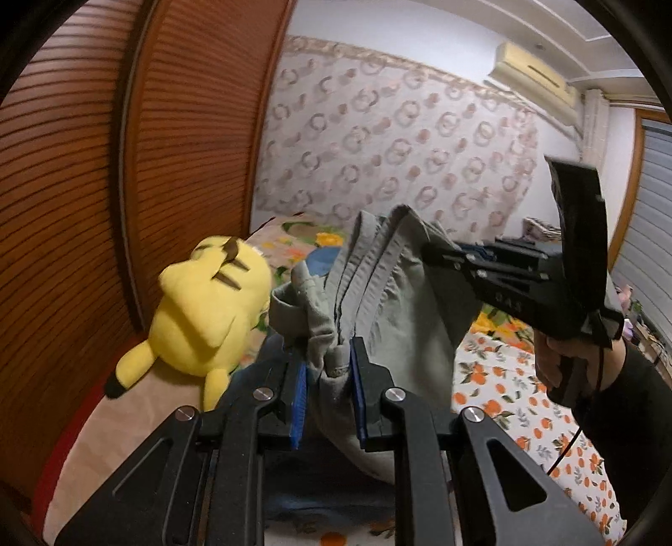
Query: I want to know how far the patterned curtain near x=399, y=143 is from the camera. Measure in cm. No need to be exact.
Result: ~165 centimeters.
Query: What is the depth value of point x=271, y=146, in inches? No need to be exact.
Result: ~70 inches.
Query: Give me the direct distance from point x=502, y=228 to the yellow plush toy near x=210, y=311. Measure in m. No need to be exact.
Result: ~2.19 meters.
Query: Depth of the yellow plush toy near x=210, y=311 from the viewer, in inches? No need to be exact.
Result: ~18 inches.
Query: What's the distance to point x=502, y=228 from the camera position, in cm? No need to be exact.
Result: ~179 centimeters.
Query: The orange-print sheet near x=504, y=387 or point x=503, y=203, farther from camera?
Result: Point x=503, y=203.
